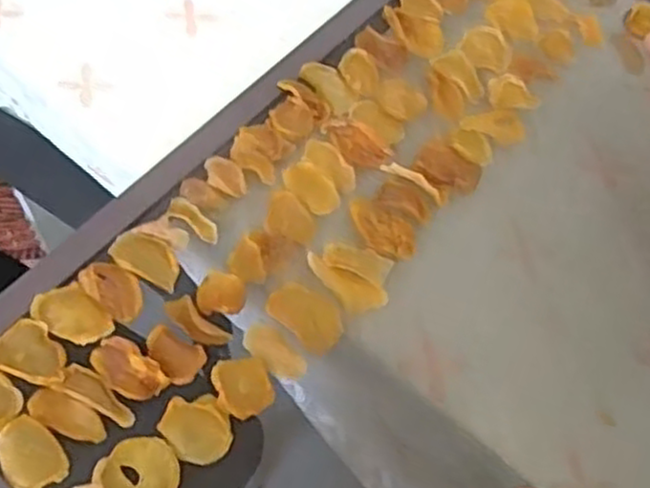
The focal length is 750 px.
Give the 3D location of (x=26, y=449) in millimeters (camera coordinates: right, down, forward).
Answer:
(-130, 89, 328)

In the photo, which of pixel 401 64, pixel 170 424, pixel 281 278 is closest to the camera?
pixel 170 424

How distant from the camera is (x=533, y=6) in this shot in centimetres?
45.0

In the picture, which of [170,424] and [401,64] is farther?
[401,64]

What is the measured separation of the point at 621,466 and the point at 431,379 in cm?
9.5

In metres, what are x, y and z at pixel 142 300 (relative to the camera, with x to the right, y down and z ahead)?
(-0.088, 0.027, 0.362)

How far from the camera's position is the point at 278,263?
37.6cm

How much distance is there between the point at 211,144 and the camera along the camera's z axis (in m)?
0.40

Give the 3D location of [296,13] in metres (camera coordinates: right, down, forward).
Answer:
(-0.019, -0.154, 0.502)

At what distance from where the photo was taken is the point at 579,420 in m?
0.36

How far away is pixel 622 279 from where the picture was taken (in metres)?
0.40

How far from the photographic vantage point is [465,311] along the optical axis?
15.10 inches

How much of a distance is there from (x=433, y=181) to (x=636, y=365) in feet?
0.45

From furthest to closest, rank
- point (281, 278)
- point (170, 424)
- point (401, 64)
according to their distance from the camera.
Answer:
1. point (401, 64)
2. point (281, 278)
3. point (170, 424)

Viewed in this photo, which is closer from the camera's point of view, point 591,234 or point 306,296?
point 306,296

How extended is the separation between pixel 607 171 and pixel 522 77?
0.07 m

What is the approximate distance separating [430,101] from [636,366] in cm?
17.6

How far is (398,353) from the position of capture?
370 millimetres

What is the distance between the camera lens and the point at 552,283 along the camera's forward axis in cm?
39.5

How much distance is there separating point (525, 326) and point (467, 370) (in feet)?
0.13

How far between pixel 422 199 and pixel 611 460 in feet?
0.51

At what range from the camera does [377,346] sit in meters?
0.37

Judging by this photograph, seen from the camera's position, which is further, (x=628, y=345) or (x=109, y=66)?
(x=109, y=66)
